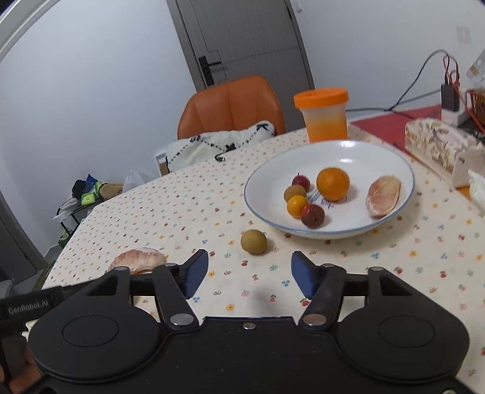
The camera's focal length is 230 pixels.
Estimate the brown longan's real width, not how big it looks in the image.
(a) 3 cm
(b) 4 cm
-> a
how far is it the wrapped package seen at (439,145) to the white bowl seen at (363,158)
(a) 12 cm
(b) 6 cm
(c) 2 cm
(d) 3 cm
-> a
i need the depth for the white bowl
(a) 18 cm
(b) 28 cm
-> b
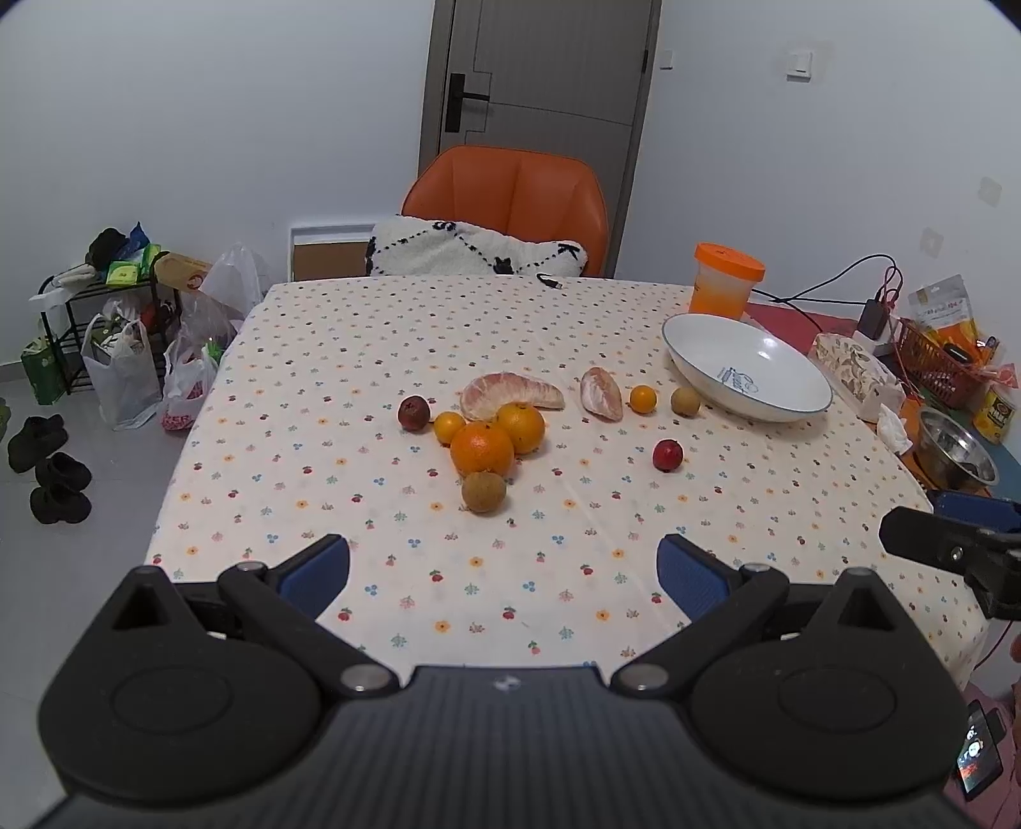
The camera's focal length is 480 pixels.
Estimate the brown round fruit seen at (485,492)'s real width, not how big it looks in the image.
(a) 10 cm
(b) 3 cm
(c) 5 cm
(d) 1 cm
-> b
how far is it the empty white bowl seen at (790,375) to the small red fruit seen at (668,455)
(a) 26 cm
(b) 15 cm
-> a
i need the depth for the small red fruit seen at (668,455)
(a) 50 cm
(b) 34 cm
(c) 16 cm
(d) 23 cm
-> b
